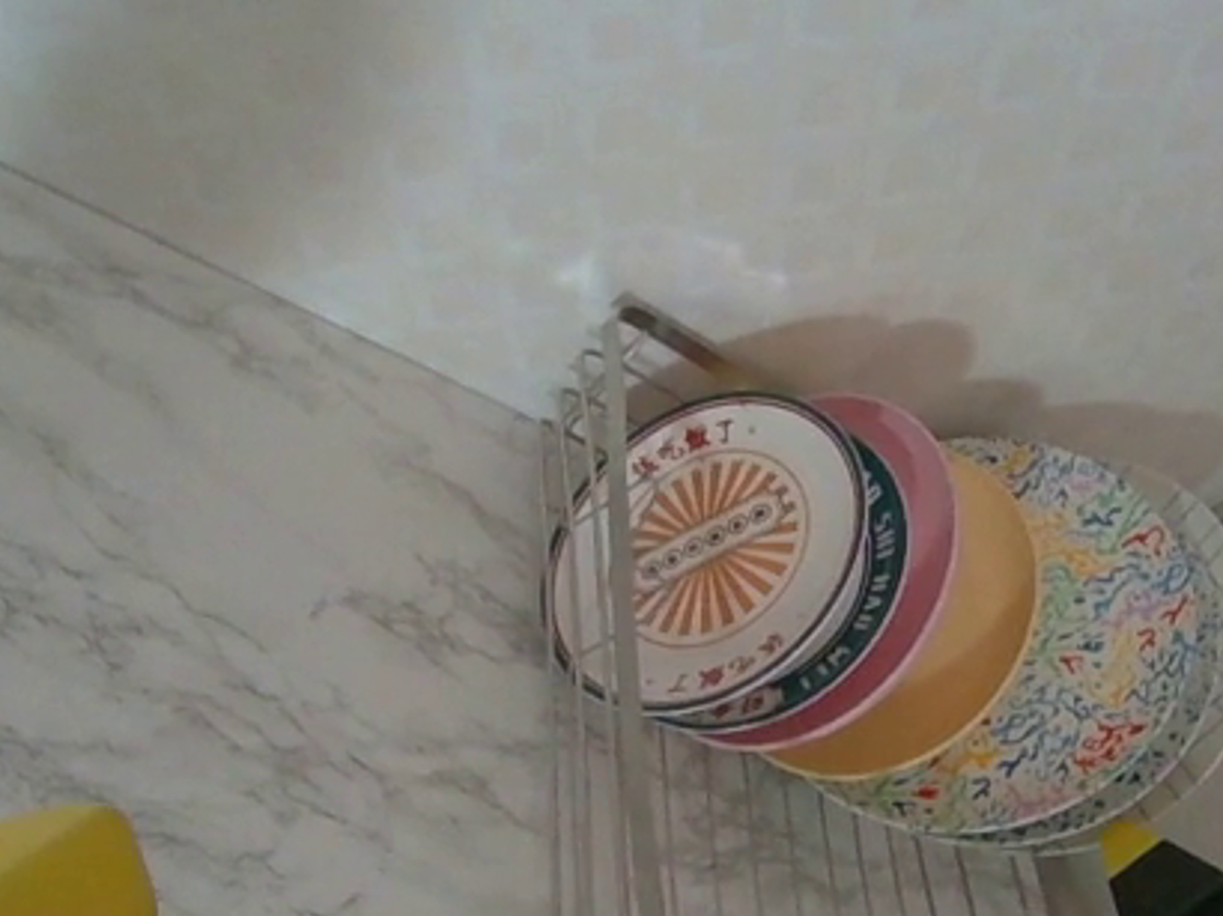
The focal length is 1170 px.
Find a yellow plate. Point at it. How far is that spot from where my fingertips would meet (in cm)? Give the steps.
Where the fingertips would meet: at (735, 878), depth ≈ 9.5 cm
Yellow plate: at (961, 669), depth ≈ 59.5 cm
Ahead = object depth − fingertip depth = 59.5 − 9.5 = 50.0 cm
Right of the fingertips ≈ 12.0 cm
Down from the fingertips ≈ 5.0 cm
Straight-line distance = √(ahead² + right² + down²) = √(50.0² + 12.0² + 5.0²) = 51.7 cm
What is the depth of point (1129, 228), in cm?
63.5
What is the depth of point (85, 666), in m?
0.435
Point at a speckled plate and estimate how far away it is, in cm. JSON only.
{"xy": [1108, 666], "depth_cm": 63.2}
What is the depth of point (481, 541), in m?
0.620
